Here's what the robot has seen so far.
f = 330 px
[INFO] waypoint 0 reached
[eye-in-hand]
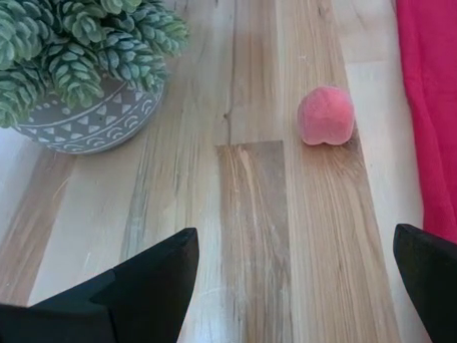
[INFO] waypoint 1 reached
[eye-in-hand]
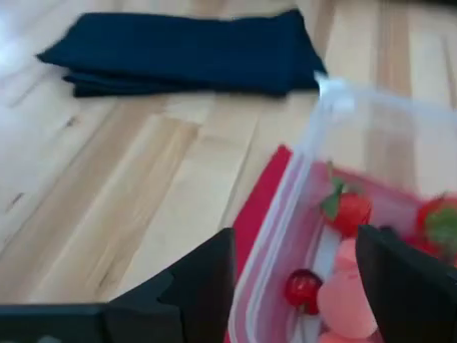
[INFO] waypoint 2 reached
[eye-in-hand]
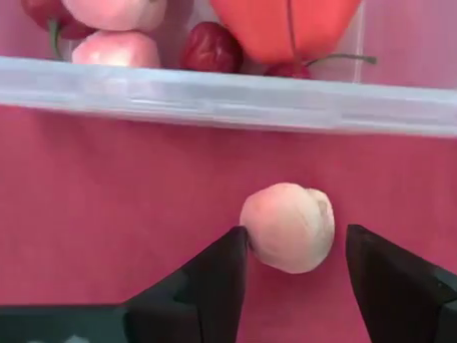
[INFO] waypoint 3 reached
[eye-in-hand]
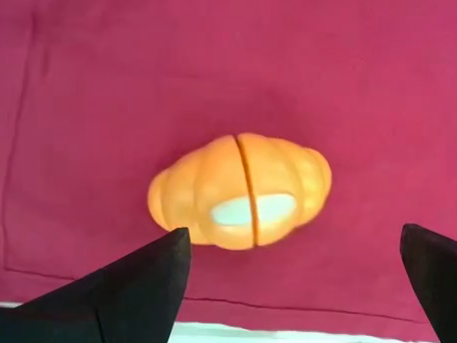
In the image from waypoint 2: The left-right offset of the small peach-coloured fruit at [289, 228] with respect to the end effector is 0.2 cm to the left.
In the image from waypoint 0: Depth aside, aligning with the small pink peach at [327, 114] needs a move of 2.3 cm to the right and 3.1 cm up.
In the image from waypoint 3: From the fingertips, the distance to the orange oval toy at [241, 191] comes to 2.5 cm.
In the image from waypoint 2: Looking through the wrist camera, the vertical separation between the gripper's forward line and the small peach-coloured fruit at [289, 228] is 0.5 cm up.
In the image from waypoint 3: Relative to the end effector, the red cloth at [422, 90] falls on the right.
